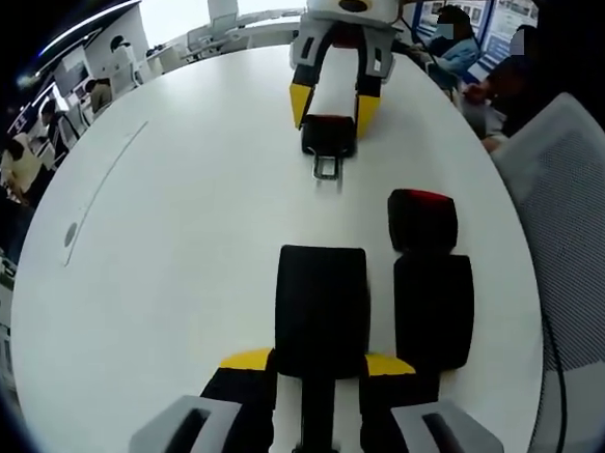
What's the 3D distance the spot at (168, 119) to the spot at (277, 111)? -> 19.5cm
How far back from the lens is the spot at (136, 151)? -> 25.0cm
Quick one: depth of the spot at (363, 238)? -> 15.9cm
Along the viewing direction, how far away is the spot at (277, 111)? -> 25.5cm
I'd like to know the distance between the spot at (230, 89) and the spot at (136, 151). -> 18.5cm
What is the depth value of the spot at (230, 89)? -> 31.2cm
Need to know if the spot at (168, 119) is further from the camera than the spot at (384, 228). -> Yes
